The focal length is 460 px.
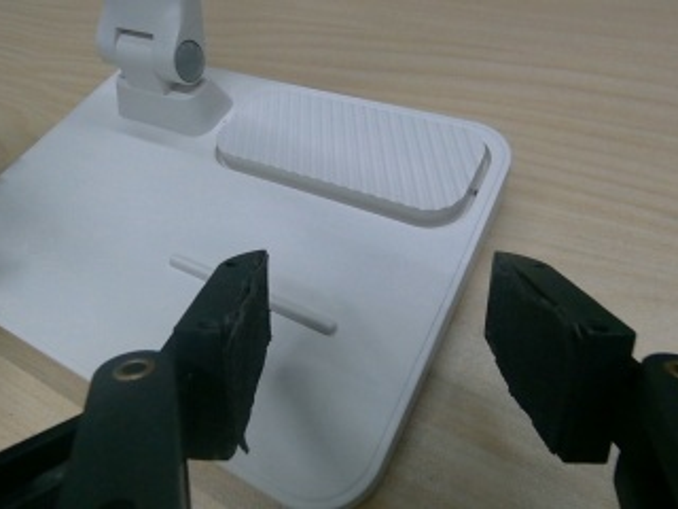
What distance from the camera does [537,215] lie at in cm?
14.8

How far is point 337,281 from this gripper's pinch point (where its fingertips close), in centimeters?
1.3

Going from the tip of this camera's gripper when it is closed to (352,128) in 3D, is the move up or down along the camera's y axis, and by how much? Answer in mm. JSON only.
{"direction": "up", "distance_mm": 49}

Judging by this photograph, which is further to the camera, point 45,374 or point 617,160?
point 617,160

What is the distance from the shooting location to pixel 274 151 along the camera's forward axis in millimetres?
147

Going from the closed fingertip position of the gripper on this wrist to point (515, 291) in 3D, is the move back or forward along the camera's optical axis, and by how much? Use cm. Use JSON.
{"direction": "back", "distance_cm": 2.9}

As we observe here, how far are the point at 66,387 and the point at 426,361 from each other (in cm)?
10.2

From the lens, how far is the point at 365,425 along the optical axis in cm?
10.1

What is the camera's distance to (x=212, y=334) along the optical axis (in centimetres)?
6.6

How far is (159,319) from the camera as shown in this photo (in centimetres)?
12.0

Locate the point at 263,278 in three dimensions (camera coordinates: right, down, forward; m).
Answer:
(-0.015, 0.005, 0.089)

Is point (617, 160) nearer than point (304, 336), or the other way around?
point (304, 336)

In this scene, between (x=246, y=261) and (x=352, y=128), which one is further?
(x=352, y=128)

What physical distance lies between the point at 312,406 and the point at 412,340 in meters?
0.028

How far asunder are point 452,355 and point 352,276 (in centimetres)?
3.4

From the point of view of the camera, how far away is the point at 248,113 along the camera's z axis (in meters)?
0.160

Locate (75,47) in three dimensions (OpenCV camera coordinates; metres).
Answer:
(-0.147, -0.115, 0.253)

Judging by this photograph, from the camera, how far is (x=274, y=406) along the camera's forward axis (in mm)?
106

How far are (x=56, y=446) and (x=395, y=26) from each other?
0.225 meters

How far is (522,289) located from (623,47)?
0.566 ft

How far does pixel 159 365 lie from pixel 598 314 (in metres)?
0.065

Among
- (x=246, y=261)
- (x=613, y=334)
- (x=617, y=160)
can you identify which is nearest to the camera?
(x=613, y=334)

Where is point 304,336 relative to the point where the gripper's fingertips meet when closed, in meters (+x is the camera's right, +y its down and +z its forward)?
(-0.017, 0.012, 0.002)

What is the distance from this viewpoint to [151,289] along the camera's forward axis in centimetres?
13.0

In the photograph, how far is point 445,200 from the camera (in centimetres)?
12.6

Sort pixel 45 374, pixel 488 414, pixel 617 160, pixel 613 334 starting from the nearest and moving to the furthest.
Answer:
pixel 613 334 → pixel 488 414 → pixel 45 374 → pixel 617 160

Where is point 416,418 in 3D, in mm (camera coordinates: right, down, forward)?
(19, 41, 114)
